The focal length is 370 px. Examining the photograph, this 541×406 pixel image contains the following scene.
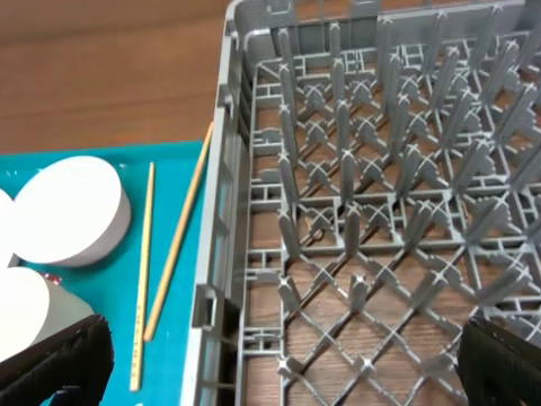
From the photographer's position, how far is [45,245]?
36.2 centimetres

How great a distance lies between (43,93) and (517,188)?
0.625 meters

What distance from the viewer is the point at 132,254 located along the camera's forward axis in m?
0.392

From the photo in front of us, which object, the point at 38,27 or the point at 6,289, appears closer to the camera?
the point at 6,289

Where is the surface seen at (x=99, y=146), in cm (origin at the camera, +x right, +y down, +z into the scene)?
(-22.0, -7.3, 47.8)

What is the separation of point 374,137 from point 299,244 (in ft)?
0.475

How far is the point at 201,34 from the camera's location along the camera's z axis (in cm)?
55.4

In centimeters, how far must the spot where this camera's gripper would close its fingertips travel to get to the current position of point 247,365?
24.3

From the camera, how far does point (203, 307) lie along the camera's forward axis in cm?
25.9

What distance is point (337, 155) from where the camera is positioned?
1.256 ft

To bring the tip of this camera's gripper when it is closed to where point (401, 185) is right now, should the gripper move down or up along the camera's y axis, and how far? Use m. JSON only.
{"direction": "up", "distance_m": 0.051}

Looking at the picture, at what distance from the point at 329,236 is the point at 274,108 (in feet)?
0.601

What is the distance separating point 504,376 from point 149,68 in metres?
0.564

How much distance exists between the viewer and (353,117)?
1.383 ft

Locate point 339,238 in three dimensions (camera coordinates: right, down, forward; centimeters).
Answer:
(6.6, 3.4, 34.5)

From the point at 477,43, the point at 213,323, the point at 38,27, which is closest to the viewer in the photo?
the point at 213,323

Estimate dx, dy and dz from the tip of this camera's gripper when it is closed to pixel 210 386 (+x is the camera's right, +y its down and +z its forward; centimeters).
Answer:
(-4.4, 9.0, 15.4)

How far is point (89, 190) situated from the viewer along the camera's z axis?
0.387 metres

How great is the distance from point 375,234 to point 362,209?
0.027m

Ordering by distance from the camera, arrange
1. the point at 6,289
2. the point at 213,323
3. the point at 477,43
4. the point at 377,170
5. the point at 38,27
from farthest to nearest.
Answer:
the point at 38,27
the point at 477,43
the point at 377,170
the point at 6,289
the point at 213,323

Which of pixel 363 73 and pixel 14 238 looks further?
pixel 363 73

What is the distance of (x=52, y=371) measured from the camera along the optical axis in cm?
7.3

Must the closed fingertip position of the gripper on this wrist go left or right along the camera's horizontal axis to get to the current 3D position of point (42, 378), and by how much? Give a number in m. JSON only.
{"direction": "left", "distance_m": 0.047}

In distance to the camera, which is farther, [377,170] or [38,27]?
[38,27]

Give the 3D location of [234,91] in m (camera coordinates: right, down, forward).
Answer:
(-0.036, -0.113, 0.373)

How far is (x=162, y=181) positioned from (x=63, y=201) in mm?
103

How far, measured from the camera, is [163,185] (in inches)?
16.81
